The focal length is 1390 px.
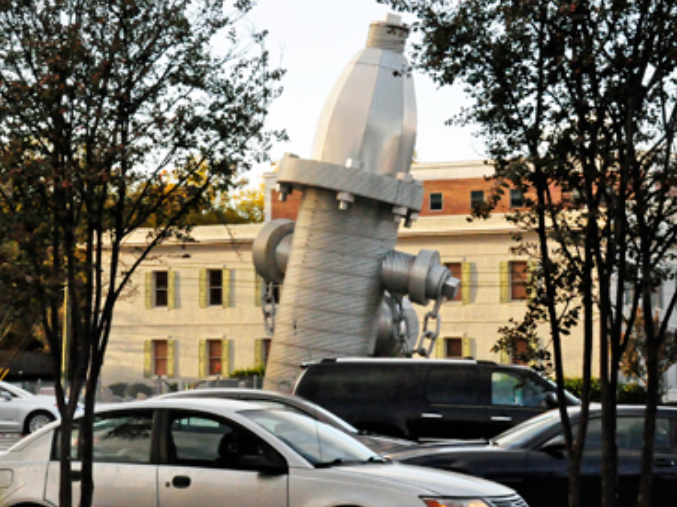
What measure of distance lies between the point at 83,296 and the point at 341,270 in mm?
24512

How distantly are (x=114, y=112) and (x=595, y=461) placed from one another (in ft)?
21.0

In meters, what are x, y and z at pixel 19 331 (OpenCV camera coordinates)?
(-15.50, 3.81, 66.90)

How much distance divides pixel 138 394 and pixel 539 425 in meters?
37.6

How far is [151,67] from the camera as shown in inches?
405

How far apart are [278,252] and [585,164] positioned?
97.5ft

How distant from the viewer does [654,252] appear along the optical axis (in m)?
7.41

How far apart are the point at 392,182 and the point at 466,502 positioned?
23.8 metres

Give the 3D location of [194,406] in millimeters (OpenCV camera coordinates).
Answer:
(-1177, 1252, 11303)

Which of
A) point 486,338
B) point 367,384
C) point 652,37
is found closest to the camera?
point 652,37

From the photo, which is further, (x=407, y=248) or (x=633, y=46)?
(x=407, y=248)

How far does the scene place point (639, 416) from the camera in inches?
548

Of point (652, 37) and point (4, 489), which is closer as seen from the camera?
point (652, 37)

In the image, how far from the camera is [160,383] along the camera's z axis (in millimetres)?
53524

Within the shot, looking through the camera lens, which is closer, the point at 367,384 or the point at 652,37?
the point at 652,37

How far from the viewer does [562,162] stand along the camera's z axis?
7.30 meters

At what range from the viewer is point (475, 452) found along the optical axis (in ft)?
46.2

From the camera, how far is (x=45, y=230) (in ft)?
33.0

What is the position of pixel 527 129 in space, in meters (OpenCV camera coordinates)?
(1.00, -0.66, 7.42)

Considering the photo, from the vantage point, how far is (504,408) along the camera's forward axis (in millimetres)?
22026

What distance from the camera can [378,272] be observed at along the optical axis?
35.0m

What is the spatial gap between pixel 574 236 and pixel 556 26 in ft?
3.62

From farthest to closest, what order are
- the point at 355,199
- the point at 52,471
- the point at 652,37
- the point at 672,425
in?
the point at 355,199 > the point at 672,425 > the point at 52,471 > the point at 652,37
